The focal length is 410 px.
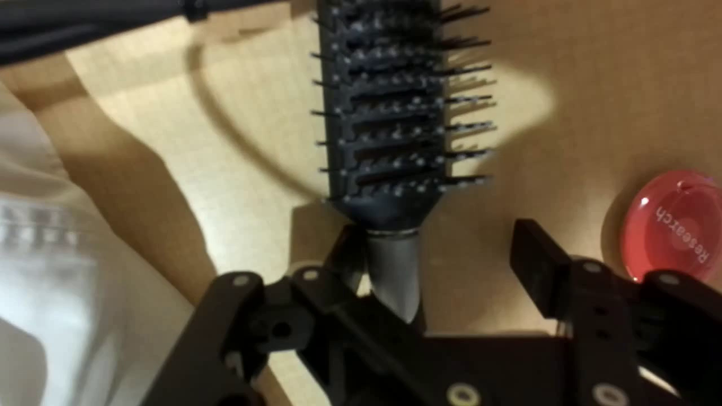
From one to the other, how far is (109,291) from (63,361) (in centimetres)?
2.0

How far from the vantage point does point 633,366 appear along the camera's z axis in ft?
0.253

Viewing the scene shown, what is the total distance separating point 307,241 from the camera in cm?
16.0

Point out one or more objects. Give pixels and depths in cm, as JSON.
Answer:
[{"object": "hair brush", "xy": [388, 113], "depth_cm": 13.1}, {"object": "glossy red disc", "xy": [673, 225], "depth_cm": 17.2}]

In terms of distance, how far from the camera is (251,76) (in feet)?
0.493

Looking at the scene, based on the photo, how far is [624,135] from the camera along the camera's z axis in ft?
0.560

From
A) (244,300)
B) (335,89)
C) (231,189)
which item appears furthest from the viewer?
(231,189)

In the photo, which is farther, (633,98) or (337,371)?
(633,98)

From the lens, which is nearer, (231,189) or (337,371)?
(337,371)

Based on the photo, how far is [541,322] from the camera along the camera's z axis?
0.177 meters

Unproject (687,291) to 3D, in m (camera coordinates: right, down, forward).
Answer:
(0.087, 0.023, 0.111)

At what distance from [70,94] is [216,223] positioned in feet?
0.216

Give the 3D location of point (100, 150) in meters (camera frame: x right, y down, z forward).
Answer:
(-0.094, -0.019, 0.147)

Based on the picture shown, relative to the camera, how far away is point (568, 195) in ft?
0.562

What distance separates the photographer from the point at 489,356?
9.1cm

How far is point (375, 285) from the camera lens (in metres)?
0.152

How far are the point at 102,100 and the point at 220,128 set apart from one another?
0.133 feet

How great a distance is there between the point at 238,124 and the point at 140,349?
0.265ft
